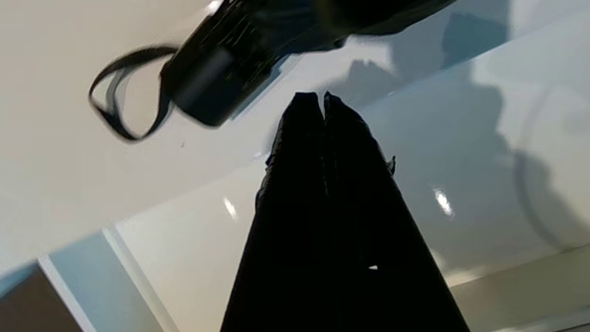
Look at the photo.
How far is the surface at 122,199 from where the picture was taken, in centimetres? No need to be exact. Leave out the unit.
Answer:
29
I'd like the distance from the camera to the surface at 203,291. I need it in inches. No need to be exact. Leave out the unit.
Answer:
18
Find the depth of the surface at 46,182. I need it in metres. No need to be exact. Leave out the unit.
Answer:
0.30
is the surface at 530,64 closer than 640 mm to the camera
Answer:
yes
